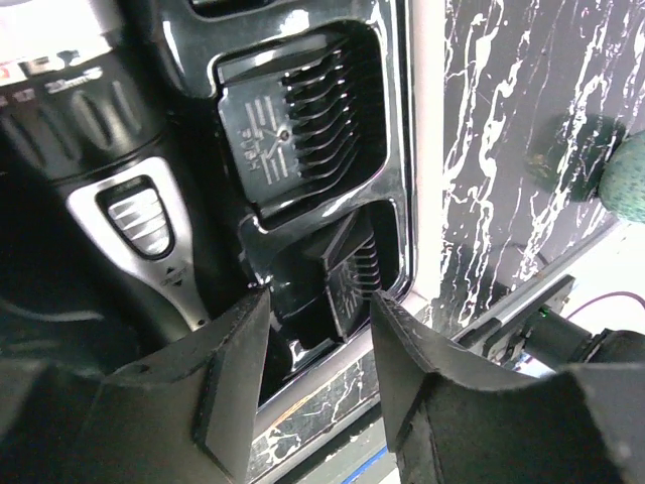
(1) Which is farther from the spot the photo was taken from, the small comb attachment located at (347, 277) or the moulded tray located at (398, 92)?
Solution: The small comb attachment
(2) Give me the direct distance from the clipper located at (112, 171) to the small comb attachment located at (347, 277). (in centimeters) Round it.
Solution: 9 cm
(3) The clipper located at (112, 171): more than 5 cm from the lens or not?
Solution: Yes
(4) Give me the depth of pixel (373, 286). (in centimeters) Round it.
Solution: 16 cm
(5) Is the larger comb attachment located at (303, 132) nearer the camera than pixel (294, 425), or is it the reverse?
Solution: The larger comb attachment located at (303, 132)
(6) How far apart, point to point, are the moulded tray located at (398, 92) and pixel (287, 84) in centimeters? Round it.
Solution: 4 cm
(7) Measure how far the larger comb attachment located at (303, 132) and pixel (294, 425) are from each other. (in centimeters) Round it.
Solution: 23 cm
